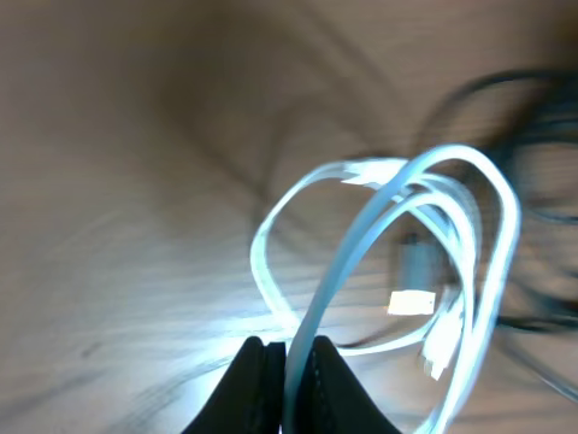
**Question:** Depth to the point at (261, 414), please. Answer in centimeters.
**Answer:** 6.8 centimeters from the camera.

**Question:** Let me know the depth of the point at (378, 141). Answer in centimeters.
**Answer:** Roughly 20.7 centimeters from the viewpoint.

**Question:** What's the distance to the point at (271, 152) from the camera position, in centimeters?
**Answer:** Around 19.9 centimeters.

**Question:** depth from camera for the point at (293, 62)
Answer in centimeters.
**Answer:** Looks like 19.7 centimeters.

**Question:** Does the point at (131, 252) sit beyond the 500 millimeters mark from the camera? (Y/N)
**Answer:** N

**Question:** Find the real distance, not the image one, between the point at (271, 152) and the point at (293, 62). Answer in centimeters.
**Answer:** They're about 4.7 centimeters apart.

